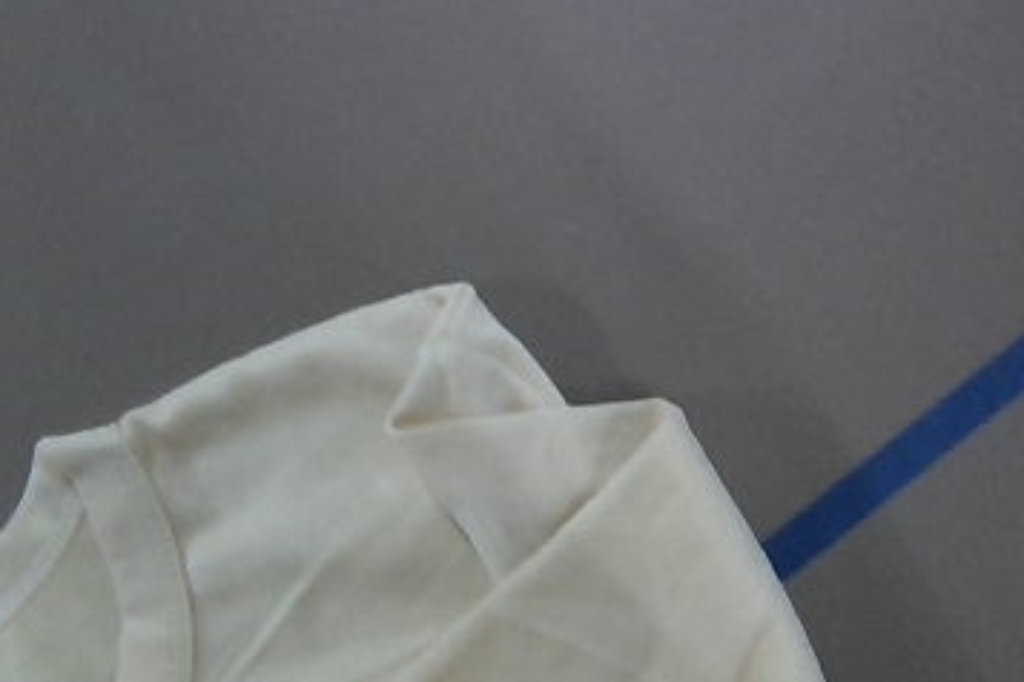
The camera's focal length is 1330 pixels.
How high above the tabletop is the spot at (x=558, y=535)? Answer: ~1.6 cm
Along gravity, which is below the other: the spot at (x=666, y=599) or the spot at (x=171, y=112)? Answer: the spot at (x=171, y=112)
